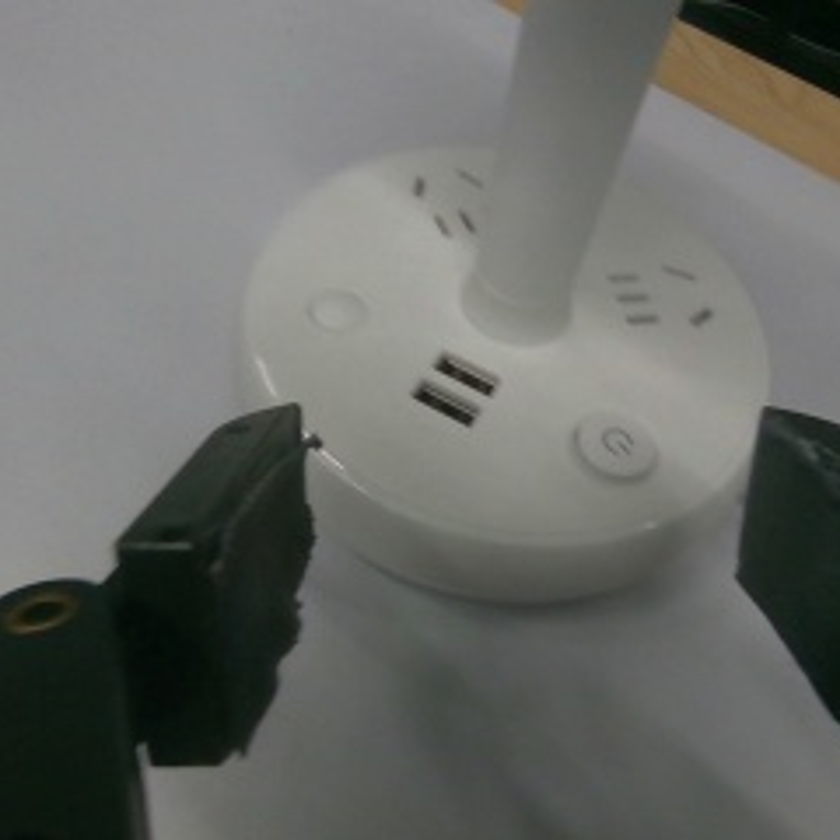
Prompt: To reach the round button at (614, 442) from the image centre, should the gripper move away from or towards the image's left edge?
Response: Away from.

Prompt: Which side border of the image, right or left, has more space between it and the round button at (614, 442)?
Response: Left.

